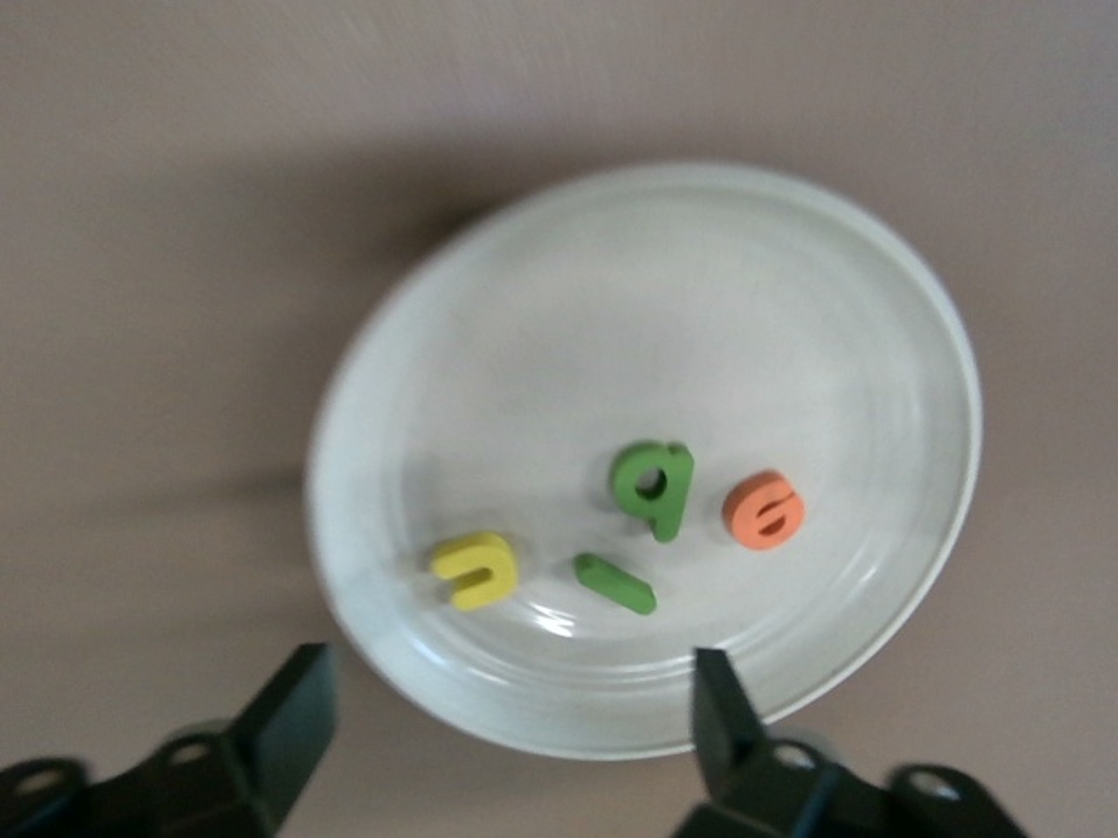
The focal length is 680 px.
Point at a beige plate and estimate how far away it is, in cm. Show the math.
Pixel: (839, 297)
Opposite edges: (319, 571), (969, 351)
Size in pixels = √((969 - 319)² + (571 - 351)²) = 686 px
Physical size ≈ 19.6 cm
Distance from the camera = focal length × physical size / size in pixels = 680 × 19.6 / 686 = 19.4 cm
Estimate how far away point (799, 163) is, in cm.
18.8
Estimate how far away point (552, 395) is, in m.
0.205
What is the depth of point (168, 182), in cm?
17.4
